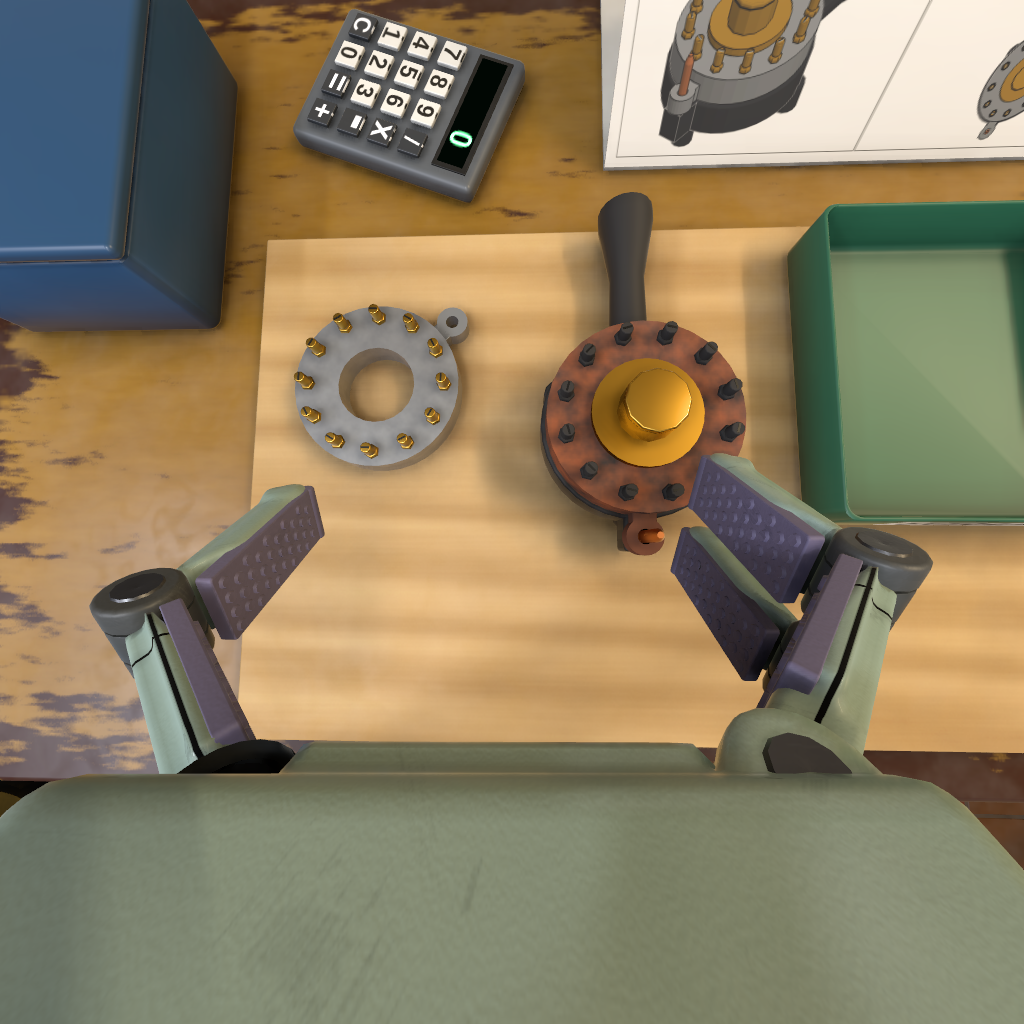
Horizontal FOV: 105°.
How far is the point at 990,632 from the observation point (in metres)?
0.295

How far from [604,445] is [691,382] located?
0.230 feet

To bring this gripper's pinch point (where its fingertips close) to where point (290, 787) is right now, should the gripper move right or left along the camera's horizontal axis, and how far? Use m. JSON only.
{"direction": "left", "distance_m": 0.016}

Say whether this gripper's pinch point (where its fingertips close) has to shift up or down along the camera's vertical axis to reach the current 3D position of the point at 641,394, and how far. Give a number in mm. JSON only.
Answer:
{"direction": "up", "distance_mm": 70}

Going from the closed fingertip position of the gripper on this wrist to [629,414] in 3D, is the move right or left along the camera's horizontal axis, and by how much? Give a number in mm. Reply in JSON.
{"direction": "right", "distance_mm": 72}

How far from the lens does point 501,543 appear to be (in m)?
0.313

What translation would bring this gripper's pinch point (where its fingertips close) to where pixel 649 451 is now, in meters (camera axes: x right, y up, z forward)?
(0.091, 0.039, 0.120)

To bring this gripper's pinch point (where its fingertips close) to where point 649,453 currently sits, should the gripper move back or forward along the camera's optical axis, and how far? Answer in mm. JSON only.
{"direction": "forward", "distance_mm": 120}

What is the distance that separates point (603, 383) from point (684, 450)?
0.067 m

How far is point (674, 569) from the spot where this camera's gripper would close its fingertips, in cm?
6.4

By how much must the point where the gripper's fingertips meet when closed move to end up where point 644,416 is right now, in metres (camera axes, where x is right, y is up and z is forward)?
(0.081, 0.057, 0.101)

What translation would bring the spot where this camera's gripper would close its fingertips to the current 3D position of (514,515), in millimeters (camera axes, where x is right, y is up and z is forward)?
(5, -3, 184)

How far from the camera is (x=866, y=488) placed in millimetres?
304

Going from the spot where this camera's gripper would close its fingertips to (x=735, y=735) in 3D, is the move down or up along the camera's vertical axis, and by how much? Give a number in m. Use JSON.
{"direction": "down", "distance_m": 0.023}

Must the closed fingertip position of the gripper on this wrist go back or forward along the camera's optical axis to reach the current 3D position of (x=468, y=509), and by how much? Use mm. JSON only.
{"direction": "forward", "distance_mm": 186}

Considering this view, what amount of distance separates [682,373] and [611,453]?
0.230 feet

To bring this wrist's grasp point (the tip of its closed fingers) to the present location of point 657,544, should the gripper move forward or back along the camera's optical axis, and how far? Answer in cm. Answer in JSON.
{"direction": "forward", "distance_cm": 12.7}

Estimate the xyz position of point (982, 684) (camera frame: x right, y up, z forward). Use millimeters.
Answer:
(350, -128, 292)

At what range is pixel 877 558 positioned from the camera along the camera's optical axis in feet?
0.235

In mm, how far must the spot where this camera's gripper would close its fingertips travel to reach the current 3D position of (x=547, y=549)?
186
